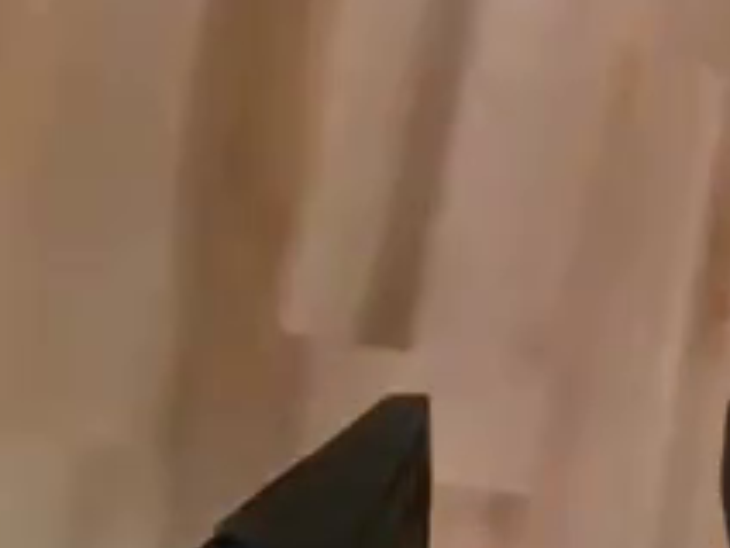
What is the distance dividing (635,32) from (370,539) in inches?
12.81

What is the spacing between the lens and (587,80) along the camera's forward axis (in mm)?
371

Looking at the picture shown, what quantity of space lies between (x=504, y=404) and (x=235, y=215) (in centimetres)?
10.8

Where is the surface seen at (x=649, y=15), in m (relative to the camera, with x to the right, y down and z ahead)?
(0.097, -0.088, 0.371)

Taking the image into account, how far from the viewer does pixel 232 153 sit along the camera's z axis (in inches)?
14.71

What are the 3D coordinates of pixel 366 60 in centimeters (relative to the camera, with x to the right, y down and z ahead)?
(0.2, -7.1, 37.3)

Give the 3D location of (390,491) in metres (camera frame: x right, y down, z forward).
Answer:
(0.002, 0.016, 0.083)

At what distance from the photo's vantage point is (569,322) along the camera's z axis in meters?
0.37

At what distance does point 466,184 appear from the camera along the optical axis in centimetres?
37.1

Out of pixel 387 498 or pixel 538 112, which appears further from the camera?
pixel 538 112

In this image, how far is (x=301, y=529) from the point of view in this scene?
7.7cm

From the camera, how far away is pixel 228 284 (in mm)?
372

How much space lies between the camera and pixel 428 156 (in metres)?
0.37

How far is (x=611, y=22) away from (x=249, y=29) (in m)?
0.12

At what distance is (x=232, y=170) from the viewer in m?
0.37

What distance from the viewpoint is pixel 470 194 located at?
1.216 feet

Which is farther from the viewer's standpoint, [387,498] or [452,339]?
[452,339]

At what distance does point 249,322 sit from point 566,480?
4.59 inches

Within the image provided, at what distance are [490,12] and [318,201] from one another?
0.09 metres

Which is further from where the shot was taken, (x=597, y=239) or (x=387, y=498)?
(x=597, y=239)

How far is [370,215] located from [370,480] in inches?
11.36
